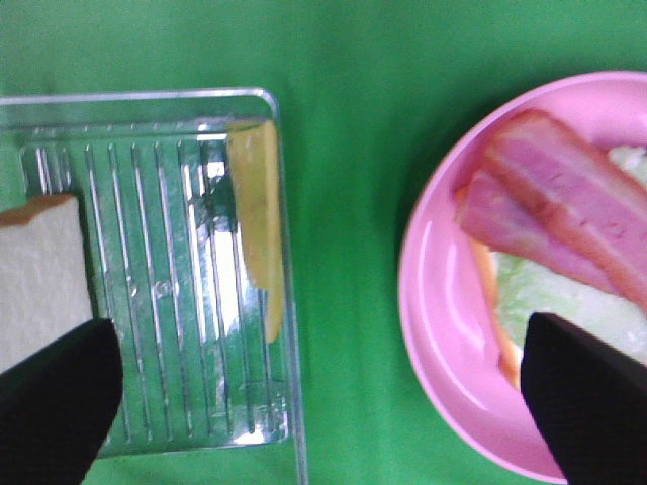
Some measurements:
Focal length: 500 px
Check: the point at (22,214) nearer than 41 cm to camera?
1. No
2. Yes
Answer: 2
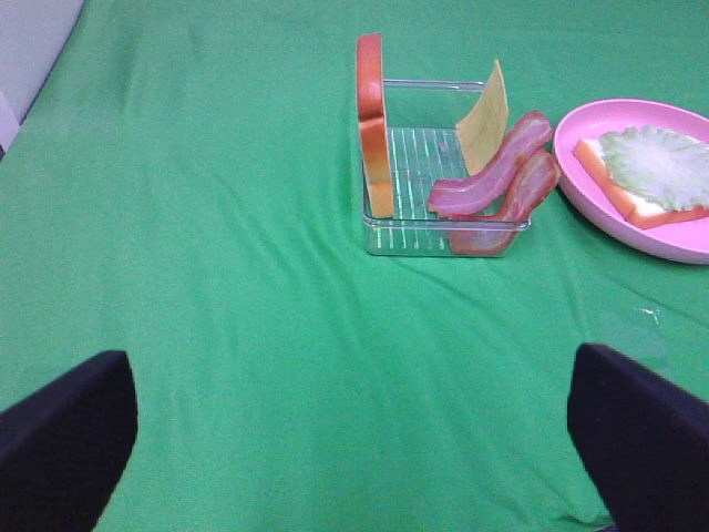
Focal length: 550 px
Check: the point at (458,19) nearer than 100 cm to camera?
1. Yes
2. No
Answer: 1
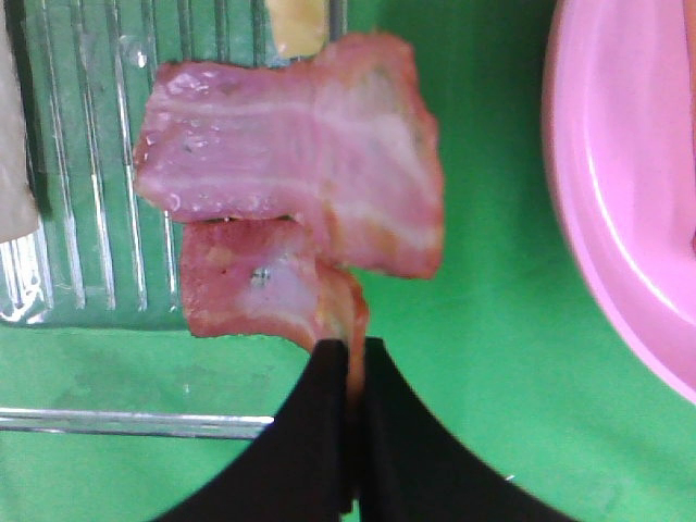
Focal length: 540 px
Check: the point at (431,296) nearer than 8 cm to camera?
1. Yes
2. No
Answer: 2
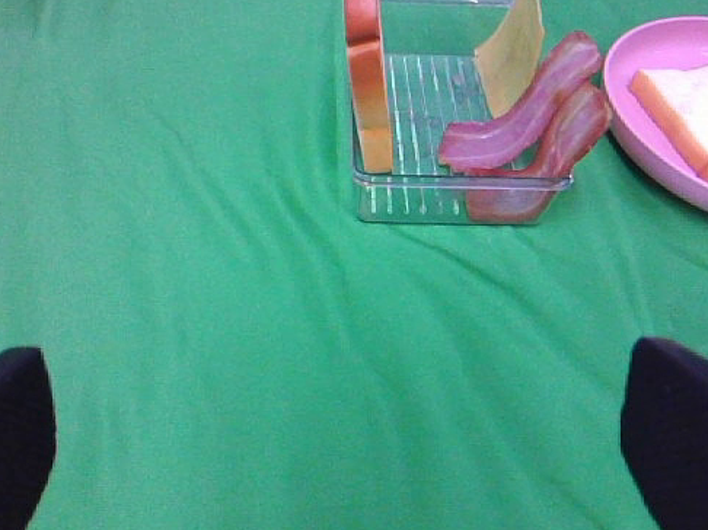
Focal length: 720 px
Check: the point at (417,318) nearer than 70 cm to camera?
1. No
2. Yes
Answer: 2
